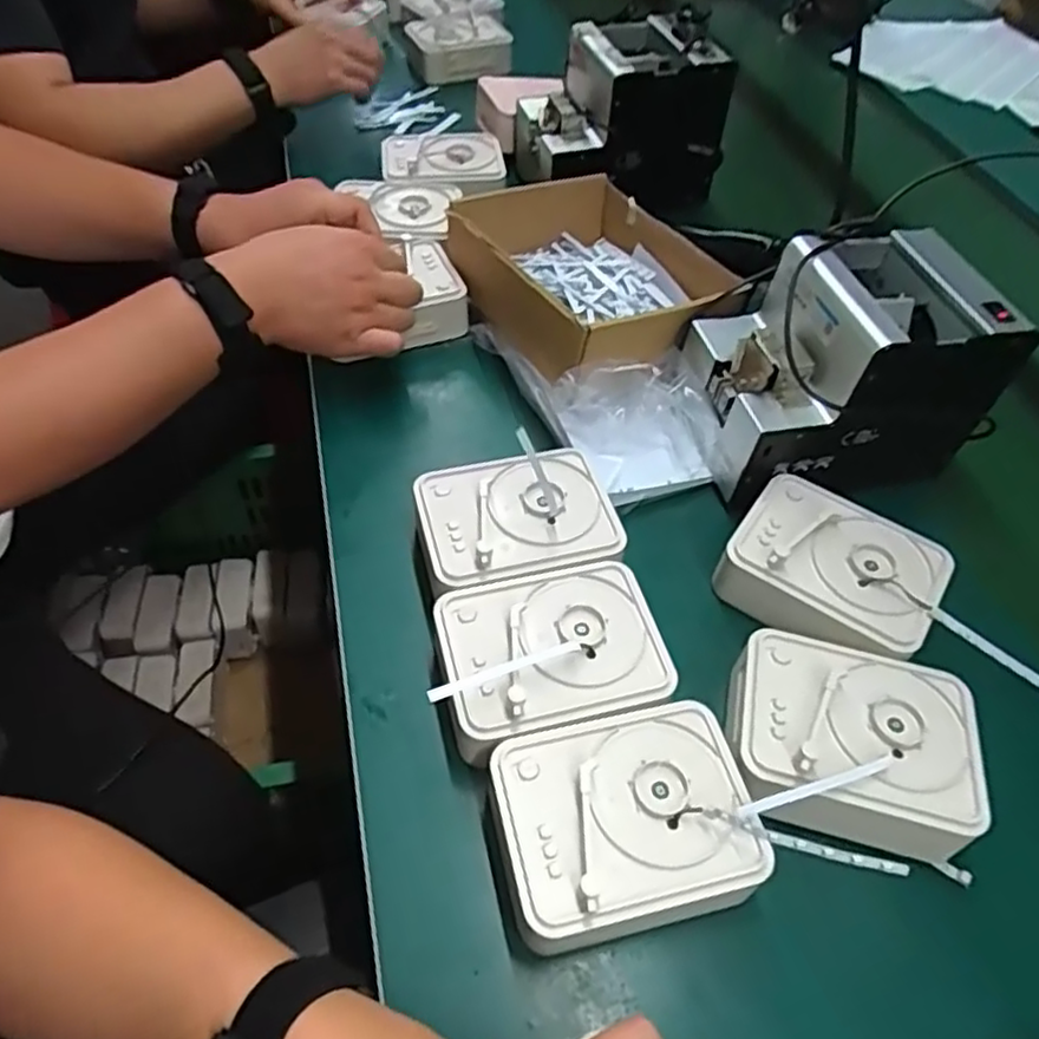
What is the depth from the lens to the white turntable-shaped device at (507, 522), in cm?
51.2
